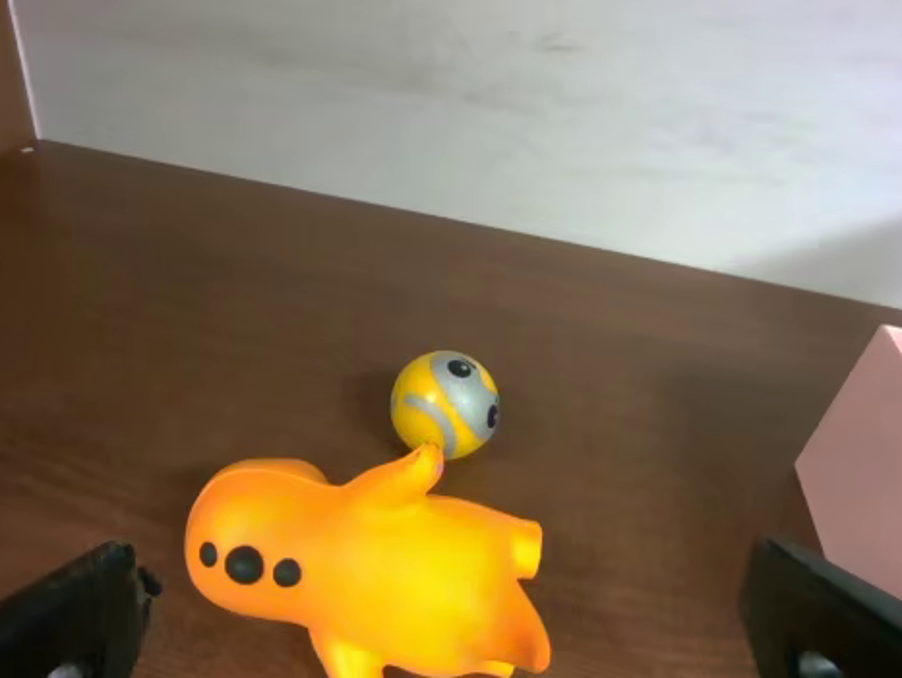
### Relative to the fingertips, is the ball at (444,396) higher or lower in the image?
The ball at (444,396) is higher in the image.

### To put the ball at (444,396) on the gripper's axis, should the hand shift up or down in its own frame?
Move the gripper down.

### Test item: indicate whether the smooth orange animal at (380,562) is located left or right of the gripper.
I'd say left.

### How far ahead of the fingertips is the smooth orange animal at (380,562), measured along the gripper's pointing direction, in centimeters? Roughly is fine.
9 centimeters more.

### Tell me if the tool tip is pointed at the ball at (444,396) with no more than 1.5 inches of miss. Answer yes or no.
no

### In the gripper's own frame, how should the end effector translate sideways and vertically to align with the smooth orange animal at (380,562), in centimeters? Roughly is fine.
It's 2 centimeters left and 9 centimeters down.

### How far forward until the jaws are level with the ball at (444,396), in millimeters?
195 millimeters forward.

